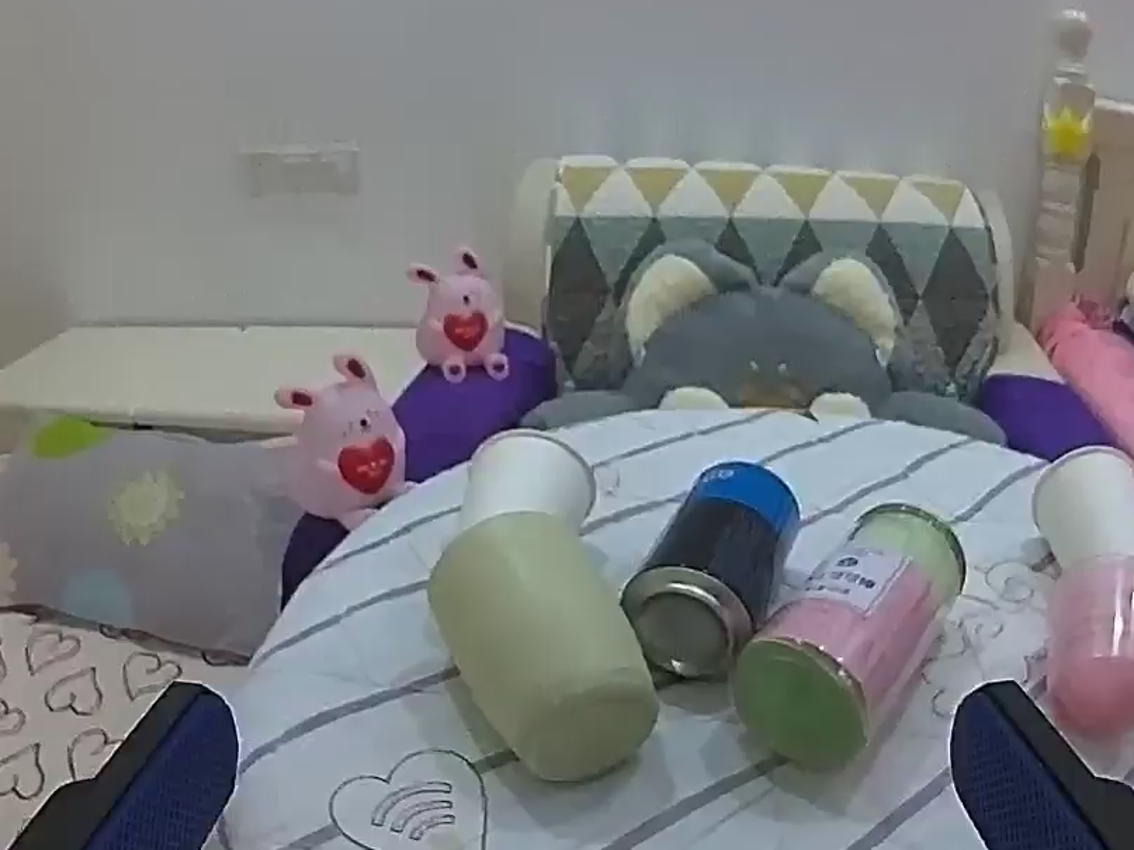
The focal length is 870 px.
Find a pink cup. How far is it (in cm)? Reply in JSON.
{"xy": [1110, 609], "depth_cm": 33.8}
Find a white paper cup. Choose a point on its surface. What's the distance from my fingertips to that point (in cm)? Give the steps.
Where the fingertips would meet: pixel (586, 666), depth ≈ 13.1 cm
White paper cup: pixel (524, 469), depth ≈ 45.1 cm
Ahead = object depth − fingertip depth = 45.1 − 13.1 = 32.0 cm
Right of the fingertips ≈ -3.2 cm
Down from the fingertips ≈ -1.9 cm
Distance = √(ahead² + right² + down²) = √(32.0² + (-3.2)² + (-1.9)²) = 32.2 cm
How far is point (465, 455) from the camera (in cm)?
94.2
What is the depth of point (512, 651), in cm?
33.5
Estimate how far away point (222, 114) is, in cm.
142.3
